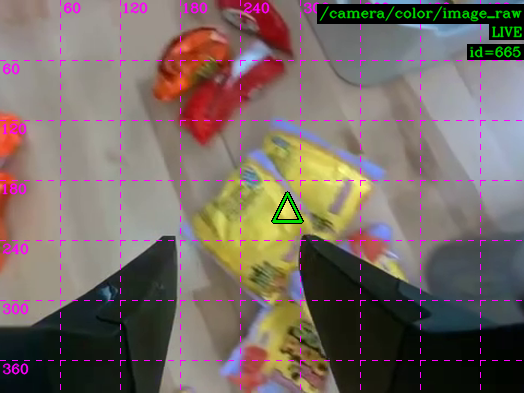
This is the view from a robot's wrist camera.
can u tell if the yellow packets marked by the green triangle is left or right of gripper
right
